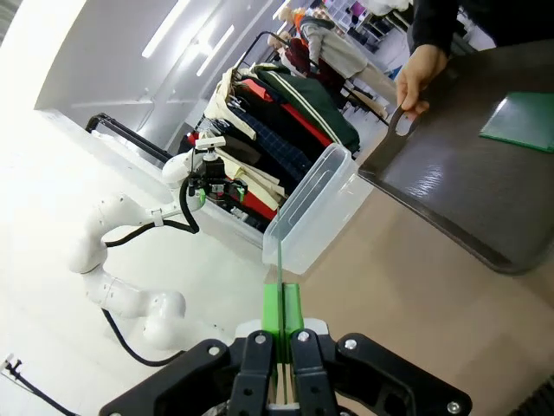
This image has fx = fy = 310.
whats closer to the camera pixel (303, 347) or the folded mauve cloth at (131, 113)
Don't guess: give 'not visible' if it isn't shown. not visible
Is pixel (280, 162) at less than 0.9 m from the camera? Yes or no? No
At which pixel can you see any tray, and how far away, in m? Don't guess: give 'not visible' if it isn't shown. (451, 191), 0.3 m
